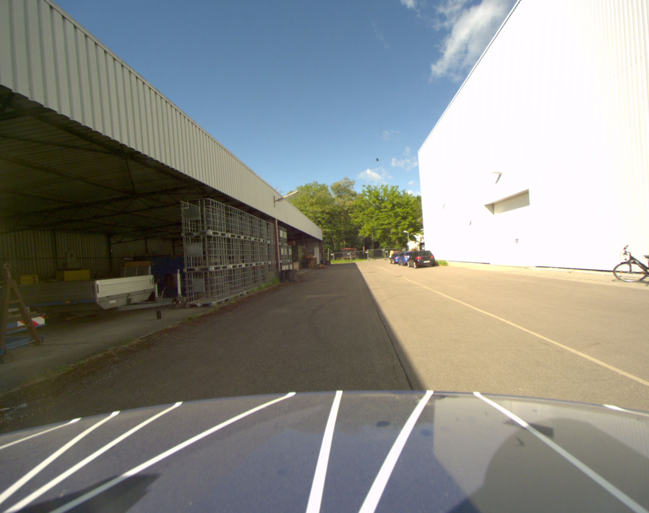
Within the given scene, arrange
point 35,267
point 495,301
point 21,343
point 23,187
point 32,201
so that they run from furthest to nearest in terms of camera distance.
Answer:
point 35,267 > point 32,201 > point 23,187 > point 495,301 > point 21,343

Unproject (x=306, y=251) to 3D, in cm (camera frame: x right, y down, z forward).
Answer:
(-207, -61, 3511)

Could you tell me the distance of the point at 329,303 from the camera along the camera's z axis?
30.6 ft

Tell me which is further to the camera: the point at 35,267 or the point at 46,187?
the point at 35,267

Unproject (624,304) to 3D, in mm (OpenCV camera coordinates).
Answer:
(7247, 1153, 5996)

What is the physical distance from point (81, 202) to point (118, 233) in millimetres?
9827

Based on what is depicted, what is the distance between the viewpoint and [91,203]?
14.0 meters

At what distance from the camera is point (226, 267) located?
11453mm

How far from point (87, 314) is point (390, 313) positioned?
24.4ft

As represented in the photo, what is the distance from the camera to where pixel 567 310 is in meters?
5.96

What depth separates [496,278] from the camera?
12.2 meters

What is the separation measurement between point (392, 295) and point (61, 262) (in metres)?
21.3

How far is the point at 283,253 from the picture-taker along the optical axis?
1773cm

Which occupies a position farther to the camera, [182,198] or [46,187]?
[182,198]

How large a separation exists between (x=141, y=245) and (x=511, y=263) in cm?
2993

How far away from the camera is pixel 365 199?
2015 inches

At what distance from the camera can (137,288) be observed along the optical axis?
7.77 metres

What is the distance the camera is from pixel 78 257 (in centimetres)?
1953

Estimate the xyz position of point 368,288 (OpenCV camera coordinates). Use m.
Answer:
(2.06, 1.46, 12.11)

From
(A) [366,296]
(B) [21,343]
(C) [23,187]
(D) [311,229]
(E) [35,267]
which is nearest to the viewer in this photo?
(B) [21,343]

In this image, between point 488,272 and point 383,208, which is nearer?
point 488,272

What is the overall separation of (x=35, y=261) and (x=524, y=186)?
28629mm

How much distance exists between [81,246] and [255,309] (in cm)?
1837
